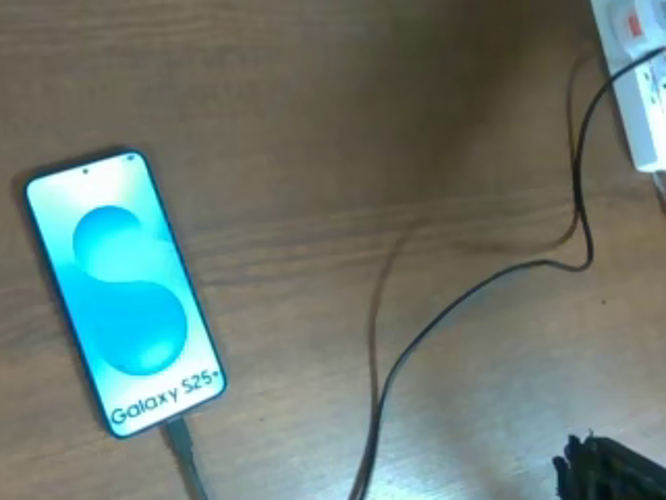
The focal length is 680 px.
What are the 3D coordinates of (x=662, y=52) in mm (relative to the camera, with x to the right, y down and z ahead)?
(297, -179, 634)

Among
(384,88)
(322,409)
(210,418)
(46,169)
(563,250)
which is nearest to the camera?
(46,169)

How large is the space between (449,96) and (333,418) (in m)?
0.266

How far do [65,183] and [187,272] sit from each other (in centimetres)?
9.2

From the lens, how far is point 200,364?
1.324 feet

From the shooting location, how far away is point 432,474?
483mm

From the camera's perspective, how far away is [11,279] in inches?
14.35

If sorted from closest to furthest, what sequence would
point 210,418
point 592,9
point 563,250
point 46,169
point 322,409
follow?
point 46,169 < point 210,418 < point 322,409 < point 563,250 < point 592,9

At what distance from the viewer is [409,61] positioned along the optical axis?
0.528 m

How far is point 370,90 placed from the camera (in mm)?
505

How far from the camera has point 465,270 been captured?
0.522 m

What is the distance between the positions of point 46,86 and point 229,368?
20.6 cm

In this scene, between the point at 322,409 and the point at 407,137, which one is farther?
the point at 407,137

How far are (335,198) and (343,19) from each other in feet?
0.455

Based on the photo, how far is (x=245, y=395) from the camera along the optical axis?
42.4 cm

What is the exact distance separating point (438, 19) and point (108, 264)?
33.4 centimetres

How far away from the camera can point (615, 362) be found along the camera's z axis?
0.586m

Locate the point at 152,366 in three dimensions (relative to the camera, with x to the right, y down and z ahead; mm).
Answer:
(-106, 68, 389)

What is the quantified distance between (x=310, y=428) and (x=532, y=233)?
0.248m

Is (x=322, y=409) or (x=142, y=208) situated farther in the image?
(x=322, y=409)

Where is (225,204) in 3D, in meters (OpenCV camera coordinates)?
(-0.071, -0.030, 0.435)

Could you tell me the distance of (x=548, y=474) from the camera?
1.750 feet

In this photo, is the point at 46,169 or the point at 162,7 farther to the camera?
the point at 162,7
